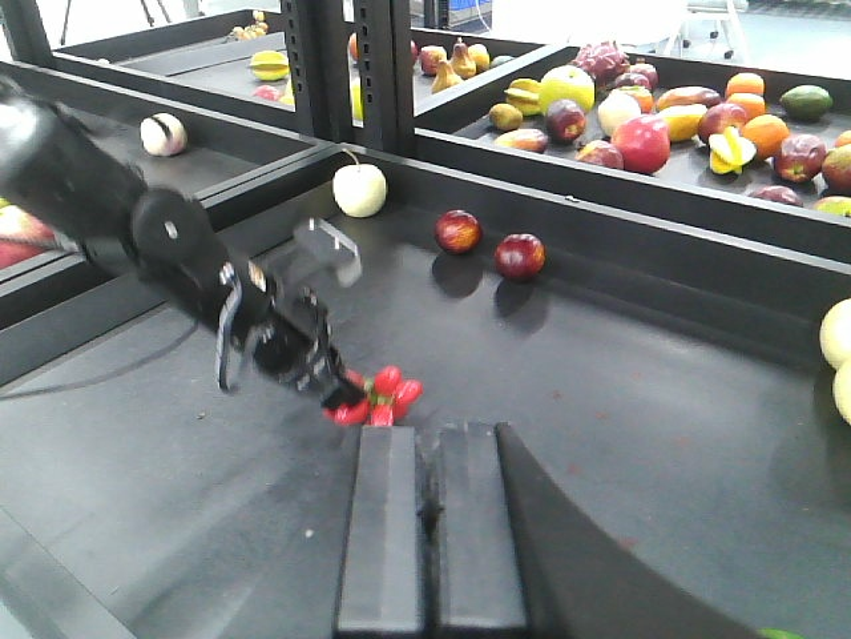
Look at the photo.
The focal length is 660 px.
required jaw opening for the glossy red fruit at (521, 253) (cm) = 6.0
